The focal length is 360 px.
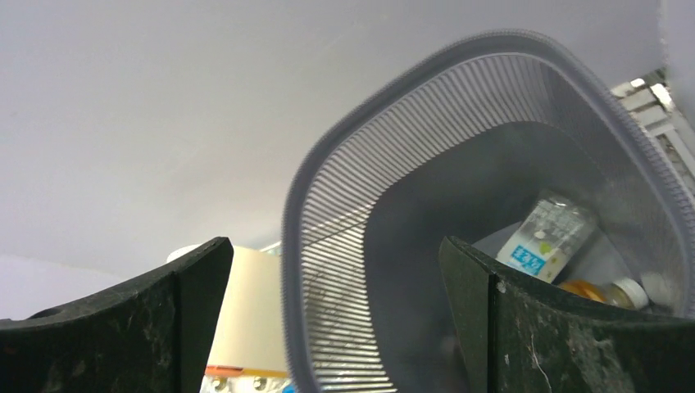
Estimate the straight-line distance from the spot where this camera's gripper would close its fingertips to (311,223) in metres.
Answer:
0.18

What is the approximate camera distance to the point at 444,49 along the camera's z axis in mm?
263

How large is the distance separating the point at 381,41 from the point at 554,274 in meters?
0.31

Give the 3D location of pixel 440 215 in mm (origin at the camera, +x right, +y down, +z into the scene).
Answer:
(108, 20, 424)

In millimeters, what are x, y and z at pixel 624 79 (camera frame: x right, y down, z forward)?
(348, -152, 446)

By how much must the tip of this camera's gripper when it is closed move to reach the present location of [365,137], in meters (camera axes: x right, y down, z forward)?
(0.021, -0.075, 0.179)

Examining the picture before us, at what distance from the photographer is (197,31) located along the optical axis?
369 mm

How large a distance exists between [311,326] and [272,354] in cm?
26.5

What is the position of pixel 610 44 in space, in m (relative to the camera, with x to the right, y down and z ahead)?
(0.299, -0.177, 0.402)

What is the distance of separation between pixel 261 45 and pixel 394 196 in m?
0.22

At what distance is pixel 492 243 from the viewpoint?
1.570 ft

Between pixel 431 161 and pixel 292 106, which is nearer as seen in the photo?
pixel 431 161

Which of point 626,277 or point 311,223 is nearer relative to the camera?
point 311,223

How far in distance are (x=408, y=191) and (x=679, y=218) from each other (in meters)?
0.25

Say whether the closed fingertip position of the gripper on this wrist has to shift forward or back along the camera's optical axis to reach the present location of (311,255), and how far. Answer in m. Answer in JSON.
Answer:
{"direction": "forward", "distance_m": 0.168}

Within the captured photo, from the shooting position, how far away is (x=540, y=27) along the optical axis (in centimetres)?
37.9

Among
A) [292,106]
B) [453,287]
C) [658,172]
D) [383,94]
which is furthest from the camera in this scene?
[292,106]

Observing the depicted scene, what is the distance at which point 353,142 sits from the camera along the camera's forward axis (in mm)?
330

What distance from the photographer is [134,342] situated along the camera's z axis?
0.268 ft

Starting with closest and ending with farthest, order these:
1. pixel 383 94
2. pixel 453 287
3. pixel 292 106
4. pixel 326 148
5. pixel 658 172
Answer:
pixel 453 287, pixel 658 172, pixel 383 94, pixel 326 148, pixel 292 106

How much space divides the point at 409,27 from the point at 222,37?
0.651 feet

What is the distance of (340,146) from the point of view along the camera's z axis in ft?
1.08

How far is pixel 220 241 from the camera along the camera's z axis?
0.455 feet

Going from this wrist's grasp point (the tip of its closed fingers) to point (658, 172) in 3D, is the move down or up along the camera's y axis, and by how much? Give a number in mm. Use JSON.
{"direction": "up", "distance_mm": 30}

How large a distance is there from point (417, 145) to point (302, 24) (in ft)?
0.57

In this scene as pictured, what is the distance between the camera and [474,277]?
0.363ft

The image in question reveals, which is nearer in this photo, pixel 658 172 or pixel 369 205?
pixel 658 172
